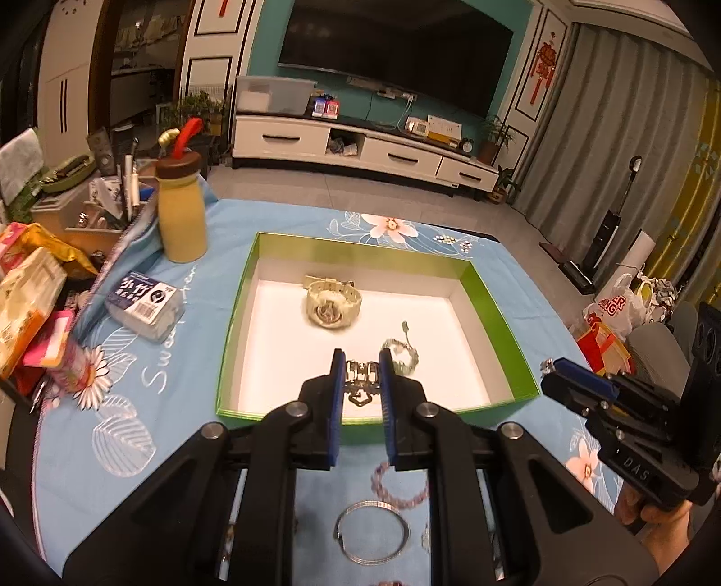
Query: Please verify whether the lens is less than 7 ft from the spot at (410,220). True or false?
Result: True
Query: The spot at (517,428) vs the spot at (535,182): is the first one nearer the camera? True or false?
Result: True
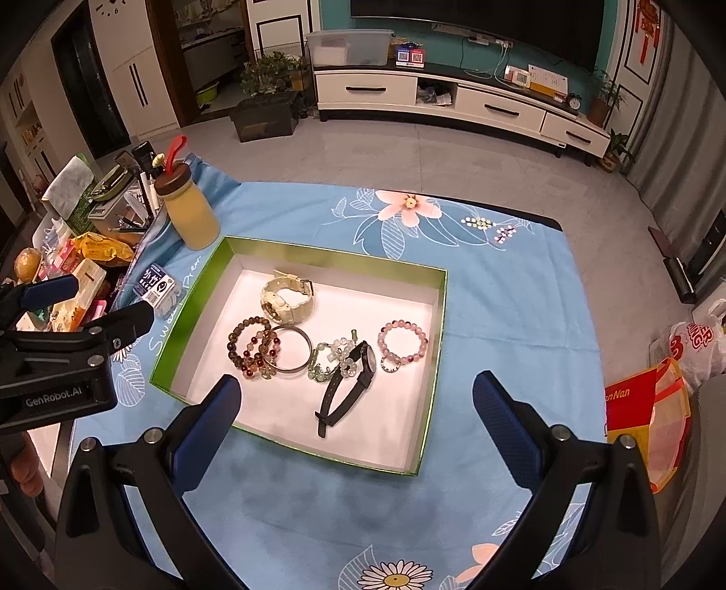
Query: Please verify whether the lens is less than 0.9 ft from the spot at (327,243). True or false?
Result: False
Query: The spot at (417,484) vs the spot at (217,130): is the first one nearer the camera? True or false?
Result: True
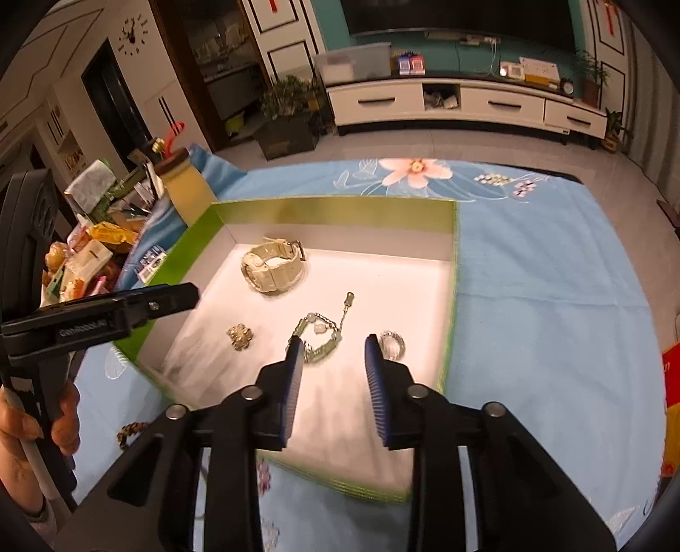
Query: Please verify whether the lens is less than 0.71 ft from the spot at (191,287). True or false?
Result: True
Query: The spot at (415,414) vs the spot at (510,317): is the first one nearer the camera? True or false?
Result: True
